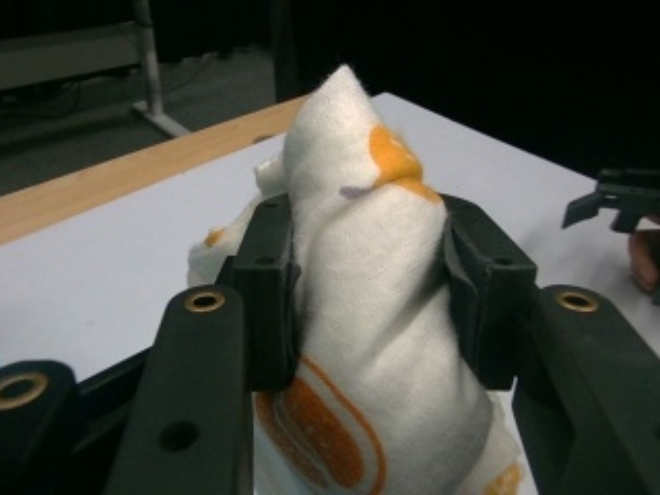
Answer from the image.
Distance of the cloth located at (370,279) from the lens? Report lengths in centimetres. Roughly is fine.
9 cm
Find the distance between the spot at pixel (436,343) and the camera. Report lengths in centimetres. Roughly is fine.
8 cm
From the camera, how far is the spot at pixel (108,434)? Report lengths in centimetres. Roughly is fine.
6 cm
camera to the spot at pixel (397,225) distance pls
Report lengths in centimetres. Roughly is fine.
9 cm
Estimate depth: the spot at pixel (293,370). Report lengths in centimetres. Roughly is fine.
8 cm
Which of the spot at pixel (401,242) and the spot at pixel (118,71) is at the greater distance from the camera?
the spot at pixel (118,71)
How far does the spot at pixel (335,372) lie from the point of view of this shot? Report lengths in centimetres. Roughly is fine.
8 cm
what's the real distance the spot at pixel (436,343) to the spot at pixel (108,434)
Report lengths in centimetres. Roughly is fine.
6 cm
